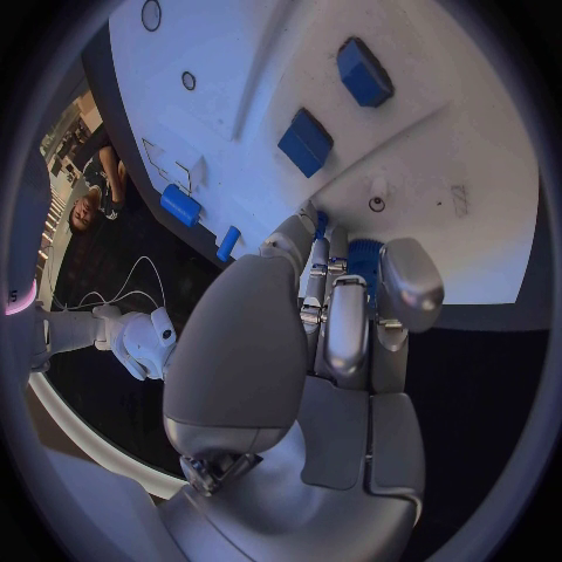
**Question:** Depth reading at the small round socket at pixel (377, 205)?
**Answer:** 0.080 m

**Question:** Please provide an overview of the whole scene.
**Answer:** A grey mechanical hand reaches over a white surface that holds several blue objects, as seen through a round, wide-angle view. A white robotic part with a thin cable is visible on the left against a dark area. A person appears in the background near the left edge.

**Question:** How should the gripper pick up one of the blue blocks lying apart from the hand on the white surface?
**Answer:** Grasp it gently by opposite sides.

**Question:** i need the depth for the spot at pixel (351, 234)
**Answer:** 0.135 m

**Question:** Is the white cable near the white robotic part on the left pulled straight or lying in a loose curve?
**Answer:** The white cable lies in a loose curve.

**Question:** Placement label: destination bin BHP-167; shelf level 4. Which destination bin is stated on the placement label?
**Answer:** The destination bin stated on the label is BHP-167.

